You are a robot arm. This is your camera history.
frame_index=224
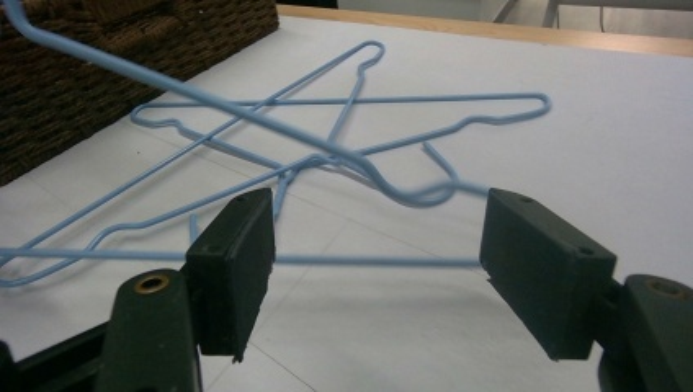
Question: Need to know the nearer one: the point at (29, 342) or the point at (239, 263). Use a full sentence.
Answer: Of the two, the point at (29, 342) and the point at (239, 263), the one nearest the camera is the point at (239, 263).

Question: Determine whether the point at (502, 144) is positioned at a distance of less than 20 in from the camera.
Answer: Yes

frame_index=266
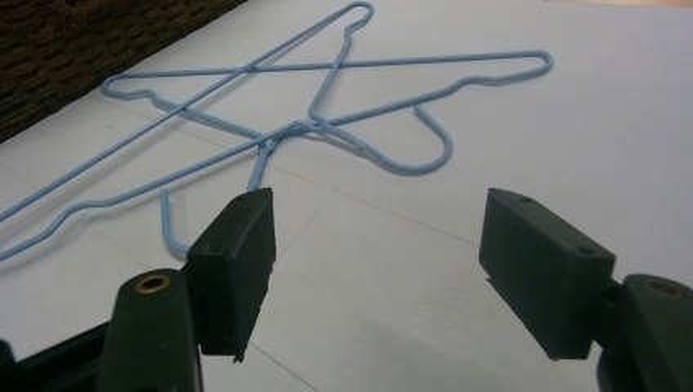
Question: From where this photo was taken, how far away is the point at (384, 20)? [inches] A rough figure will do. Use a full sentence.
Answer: The distance from the camera to the point at (384, 20) is 14 in.

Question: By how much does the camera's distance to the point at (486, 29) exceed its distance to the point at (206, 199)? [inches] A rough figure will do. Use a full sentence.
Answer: The distance from the camera to the point at (486, 29) exceeds that to the point at (206, 199) by 4 in.

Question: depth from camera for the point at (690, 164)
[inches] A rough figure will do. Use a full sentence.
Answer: The range from the camera to the point at (690, 164) is 7 in.

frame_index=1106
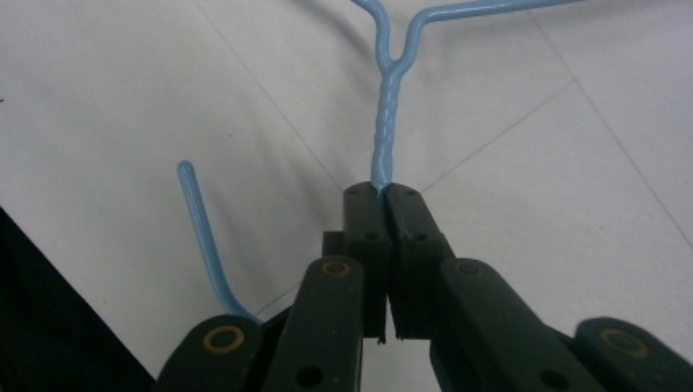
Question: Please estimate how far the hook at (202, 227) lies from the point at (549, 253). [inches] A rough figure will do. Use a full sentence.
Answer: From the hook at (202, 227) to the point at (549, 253) it is 5 in.

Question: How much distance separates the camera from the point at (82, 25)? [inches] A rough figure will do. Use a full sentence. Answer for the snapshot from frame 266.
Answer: In camera coordinates, the point at (82, 25) has a depth of 12 in.

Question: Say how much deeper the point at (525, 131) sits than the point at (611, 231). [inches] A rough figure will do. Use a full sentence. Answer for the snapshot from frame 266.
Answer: How much farther the point at (525, 131) is than the point at (611, 231) from the camera: 2 in.

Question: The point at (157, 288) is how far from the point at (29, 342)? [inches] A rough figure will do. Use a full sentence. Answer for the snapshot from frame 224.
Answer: The actual distance between the point at (29, 342) and the point at (157, 288) is close to 8 in.

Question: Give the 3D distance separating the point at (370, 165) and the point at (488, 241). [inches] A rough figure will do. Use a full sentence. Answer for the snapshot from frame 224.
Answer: Measured point to point, the point at (370, 165) and the point at (488, 241) are 6 in apart.

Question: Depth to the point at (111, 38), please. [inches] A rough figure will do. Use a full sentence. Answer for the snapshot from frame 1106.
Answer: The depth at the point at (111, 38) is 5 in.

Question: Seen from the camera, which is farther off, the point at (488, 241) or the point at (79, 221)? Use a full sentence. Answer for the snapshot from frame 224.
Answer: Between the point at (79, 221) and the point at (488, 241), the one that lies farther from the camera is the point at (79, 221).

